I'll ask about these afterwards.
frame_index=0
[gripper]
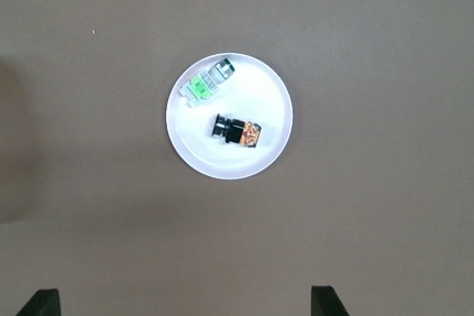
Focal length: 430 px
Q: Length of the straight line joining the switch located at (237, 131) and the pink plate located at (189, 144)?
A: 0.077 m
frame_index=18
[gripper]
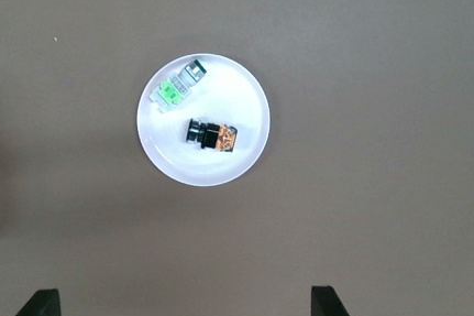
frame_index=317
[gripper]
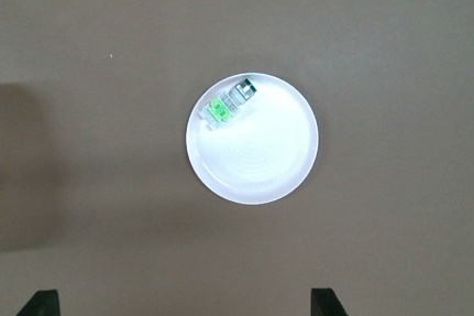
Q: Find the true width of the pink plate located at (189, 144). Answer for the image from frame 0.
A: 0.186 m
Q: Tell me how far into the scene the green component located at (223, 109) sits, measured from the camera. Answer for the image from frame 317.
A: 0.584 m
